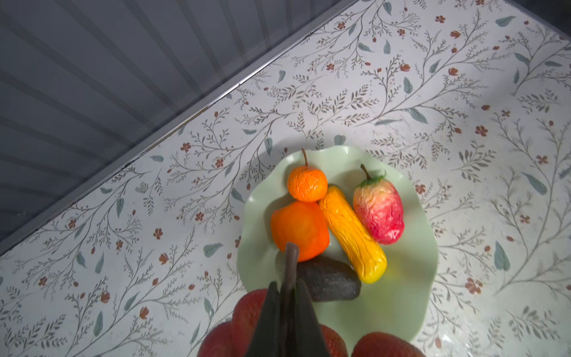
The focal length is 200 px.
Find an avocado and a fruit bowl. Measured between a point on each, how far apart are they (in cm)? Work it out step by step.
Avocado: pixel (332, 280), depth ~ 23.3 cm
Fruit bowl: pixel (389, 306), depth ~ 22.5 cm
Offset across the image ~ 6.7 cm
Depth offset = 23.3 - 22.5 = 0.8 cm
Distance = sqrt(offset across the image**2 + depth offset**2) = sqrt(6.7**2 + 0.8**2) = 6.7 cm
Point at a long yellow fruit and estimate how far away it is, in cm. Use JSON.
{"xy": [365, 254], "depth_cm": 23.8}
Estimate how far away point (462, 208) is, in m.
0.277
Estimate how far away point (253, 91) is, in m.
0.380
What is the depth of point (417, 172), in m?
0.299
